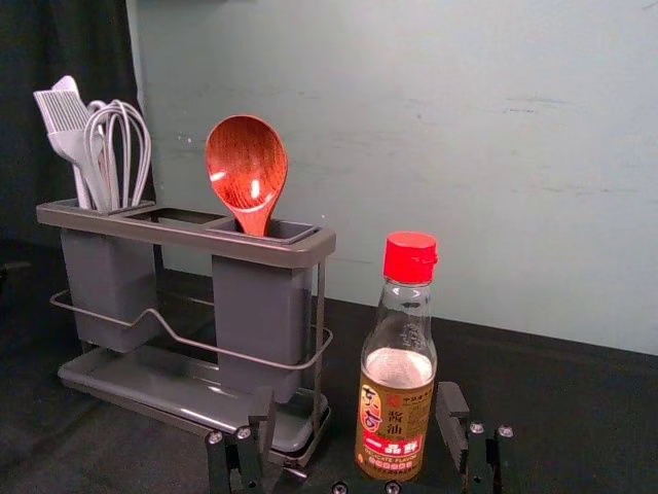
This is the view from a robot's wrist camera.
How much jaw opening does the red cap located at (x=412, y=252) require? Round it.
1 in.
